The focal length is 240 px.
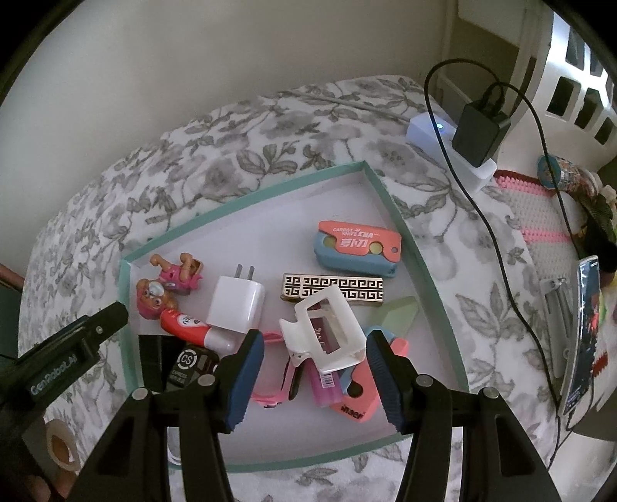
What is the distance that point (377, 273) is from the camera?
0.184 metres

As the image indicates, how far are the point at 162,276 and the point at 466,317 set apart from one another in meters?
0.281

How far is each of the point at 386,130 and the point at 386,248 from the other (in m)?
0.185

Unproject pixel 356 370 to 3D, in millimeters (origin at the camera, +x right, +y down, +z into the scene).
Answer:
(30, 68, 154)

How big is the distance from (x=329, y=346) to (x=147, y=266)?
23.0 cm

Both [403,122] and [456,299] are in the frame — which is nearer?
[456,299]

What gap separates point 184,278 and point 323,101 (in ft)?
1.035

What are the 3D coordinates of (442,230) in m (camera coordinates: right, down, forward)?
(0.125, -0.041, 0.204)

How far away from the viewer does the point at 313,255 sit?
0.686ft

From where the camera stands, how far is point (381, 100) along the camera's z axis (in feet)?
0.934

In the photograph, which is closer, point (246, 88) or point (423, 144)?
point (423, 144)

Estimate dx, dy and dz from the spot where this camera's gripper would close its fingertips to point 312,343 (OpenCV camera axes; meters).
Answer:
(-0.001, 0.008, 0.013)

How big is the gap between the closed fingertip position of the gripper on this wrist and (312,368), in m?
0.037

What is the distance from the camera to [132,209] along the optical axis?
279mm

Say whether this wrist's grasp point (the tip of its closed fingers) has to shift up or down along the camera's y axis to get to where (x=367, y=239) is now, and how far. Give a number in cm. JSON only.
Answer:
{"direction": "up", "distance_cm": 6.2}

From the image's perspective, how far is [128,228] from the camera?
0.265 meters

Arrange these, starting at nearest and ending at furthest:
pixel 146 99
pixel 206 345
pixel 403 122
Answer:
pixel 206 345
pixel 403 122
pixel 146 99

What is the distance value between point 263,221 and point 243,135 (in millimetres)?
166

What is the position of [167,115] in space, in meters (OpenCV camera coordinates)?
(-0.302, -0.326, 0.344)

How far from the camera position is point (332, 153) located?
25.0 cm

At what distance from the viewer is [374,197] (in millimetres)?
215

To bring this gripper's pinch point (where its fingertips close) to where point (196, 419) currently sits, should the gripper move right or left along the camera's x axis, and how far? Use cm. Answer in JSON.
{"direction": "left", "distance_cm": 3.5}

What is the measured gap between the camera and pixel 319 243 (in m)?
0.192

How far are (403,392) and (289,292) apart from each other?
0.423ft

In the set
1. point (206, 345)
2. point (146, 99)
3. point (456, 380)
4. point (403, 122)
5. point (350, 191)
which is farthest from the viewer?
point (146, 99)

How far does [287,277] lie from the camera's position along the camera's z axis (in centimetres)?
18.9

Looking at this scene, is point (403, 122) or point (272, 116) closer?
point (403, 122)
